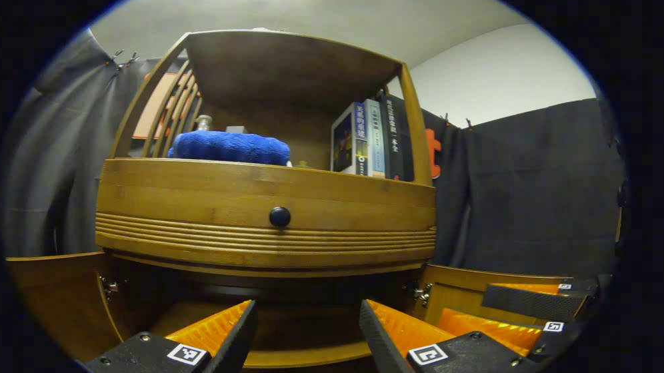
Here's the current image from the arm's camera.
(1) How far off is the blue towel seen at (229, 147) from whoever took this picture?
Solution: Roughly 27.5 cm from the viewpoint.
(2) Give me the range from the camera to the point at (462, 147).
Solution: That's 103.1 cm.
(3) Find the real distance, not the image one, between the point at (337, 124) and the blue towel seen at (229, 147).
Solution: Estimated: 40.4 cm.
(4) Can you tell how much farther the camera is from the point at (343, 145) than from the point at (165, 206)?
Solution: Roughly 34.6 cm.
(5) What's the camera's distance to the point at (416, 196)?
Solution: I'd estimate 33.3 cm.
